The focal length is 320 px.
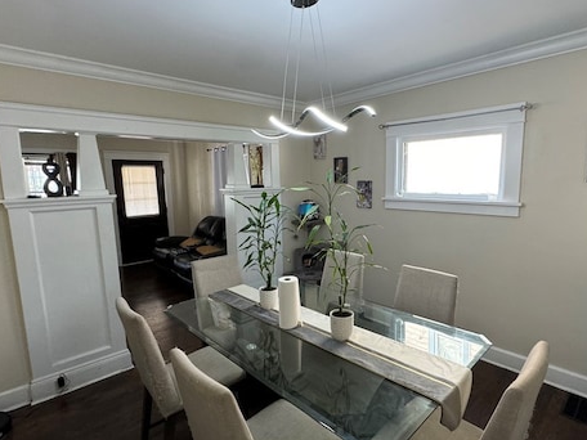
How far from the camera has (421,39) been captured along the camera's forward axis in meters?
2.05

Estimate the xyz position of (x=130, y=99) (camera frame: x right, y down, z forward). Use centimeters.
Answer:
(-132, -99, 279)

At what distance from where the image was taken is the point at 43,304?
251cm

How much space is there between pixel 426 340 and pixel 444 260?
130 centimetres

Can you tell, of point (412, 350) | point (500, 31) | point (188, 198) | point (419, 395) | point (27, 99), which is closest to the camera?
point (419, 395)

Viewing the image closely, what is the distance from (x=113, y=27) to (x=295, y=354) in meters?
2.11

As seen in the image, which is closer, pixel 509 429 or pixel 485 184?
pixel 509 429

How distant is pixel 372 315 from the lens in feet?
6.68

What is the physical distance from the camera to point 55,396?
2.56 meters

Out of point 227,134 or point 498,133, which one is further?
point 227,134

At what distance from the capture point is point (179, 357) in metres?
1.16

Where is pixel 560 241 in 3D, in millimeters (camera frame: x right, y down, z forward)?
(1933, 155, 2127)

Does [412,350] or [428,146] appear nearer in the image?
[412,350]

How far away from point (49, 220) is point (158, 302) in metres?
2.24

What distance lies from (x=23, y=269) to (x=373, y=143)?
10.0ft

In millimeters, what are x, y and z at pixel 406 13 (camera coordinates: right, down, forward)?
(629, -1135, 1724)

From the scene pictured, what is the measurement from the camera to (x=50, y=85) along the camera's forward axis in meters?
2.46

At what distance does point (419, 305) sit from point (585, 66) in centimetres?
193

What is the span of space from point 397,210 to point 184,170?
16.8 feet

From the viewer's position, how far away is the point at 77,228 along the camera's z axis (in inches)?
104

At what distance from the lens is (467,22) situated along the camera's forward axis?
5.95 feet

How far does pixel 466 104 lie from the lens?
2.53m

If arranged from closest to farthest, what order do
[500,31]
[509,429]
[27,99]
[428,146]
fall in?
[509,429], [500,31], [27,99], [428,146]
